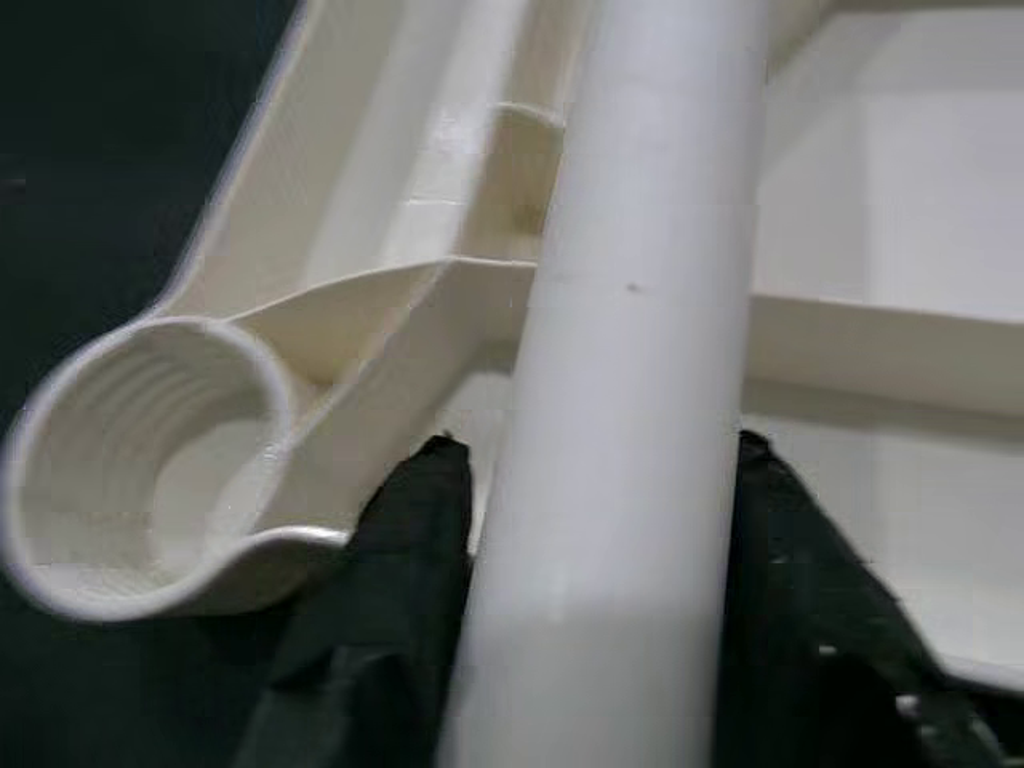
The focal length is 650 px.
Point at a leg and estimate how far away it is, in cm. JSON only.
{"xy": [640, 320], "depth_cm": 7.8}
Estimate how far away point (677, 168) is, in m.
0.09
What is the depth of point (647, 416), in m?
0.07
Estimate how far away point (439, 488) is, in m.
0.08
